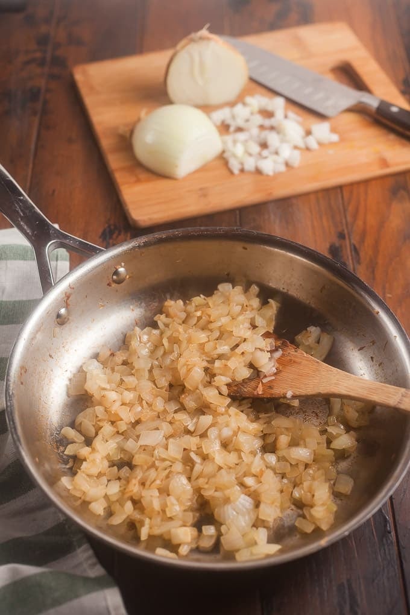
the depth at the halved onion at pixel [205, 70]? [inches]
38.2

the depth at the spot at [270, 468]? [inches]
28.4

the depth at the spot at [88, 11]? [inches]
45.7

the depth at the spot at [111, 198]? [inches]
37.1

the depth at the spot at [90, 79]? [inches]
41.1

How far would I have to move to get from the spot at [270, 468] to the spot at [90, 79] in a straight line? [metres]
0.508

